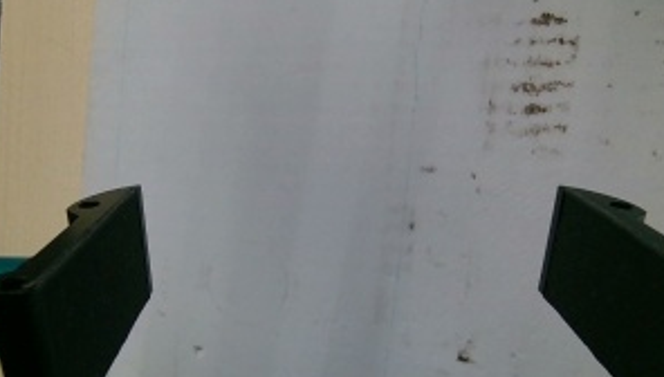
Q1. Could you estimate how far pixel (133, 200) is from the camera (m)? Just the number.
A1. 0.096

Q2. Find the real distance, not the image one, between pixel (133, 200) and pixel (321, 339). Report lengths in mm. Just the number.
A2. 201

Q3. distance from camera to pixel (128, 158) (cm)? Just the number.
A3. 29.5

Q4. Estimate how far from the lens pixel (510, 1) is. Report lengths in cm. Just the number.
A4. 25.4

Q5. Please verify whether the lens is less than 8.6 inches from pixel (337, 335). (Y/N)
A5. N

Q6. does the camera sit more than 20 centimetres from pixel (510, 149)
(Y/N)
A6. Y

